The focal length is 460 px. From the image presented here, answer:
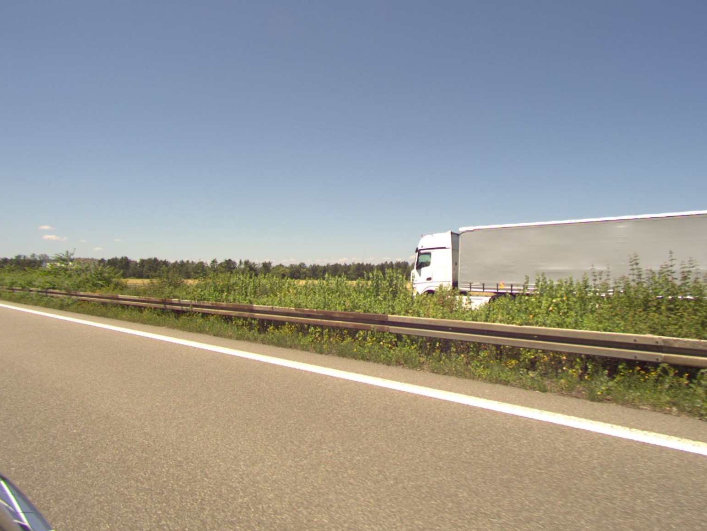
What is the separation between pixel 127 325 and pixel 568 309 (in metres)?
11.8

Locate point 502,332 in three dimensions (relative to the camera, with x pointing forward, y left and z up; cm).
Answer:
(636, -211, -91)

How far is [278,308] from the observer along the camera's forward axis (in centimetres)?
993

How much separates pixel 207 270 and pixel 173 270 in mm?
2454

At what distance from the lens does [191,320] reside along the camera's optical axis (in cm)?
1227

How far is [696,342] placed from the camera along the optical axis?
479 centimetres

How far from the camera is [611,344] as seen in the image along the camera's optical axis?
5.43m

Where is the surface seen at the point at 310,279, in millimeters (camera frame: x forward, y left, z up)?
(12170, 1130, -348)

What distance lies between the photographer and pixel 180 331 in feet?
38.5

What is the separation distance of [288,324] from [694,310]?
7.33m

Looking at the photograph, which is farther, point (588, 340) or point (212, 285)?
point (212, 285)

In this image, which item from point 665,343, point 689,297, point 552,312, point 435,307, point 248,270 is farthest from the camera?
point 248,270

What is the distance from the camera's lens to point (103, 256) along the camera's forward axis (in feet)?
198

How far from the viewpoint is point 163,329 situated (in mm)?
12051

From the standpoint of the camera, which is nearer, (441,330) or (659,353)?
(659,353)

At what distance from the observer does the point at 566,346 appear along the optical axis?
5.72m

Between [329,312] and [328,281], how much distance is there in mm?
2107

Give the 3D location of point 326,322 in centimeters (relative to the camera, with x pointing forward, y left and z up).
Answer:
(884, 52, -106)

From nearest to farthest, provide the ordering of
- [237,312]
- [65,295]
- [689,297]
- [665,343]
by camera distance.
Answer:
[665,343], [689,297], [237,312], [65,295]

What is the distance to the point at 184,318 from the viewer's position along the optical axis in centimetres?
1259

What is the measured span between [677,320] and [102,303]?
17464 mm

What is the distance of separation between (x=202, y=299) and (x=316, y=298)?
3441 millimetres

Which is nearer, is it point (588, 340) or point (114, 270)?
point (588, 340)
